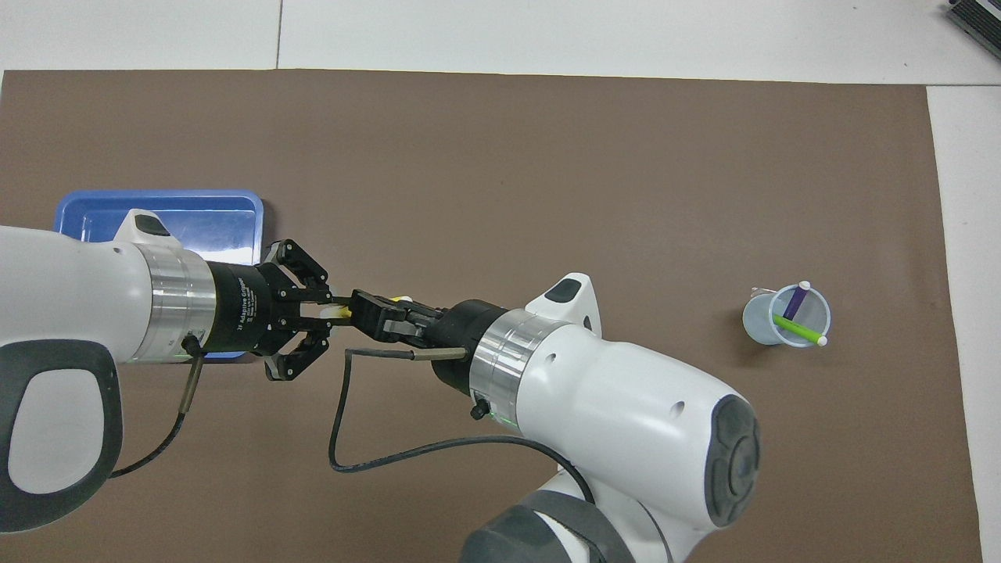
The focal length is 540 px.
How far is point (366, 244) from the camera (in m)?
0.891
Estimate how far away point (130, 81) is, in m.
0.926
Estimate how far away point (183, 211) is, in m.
0.888
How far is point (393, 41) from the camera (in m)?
0.937
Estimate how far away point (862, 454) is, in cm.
85.0
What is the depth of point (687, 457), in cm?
28.0
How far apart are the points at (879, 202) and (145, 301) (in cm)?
104.0
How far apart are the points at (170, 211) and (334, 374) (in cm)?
38.7
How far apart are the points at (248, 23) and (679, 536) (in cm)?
102.4
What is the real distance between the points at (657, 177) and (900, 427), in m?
0.556
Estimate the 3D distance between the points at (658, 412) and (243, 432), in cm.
74.3
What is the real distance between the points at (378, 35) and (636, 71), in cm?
45.5
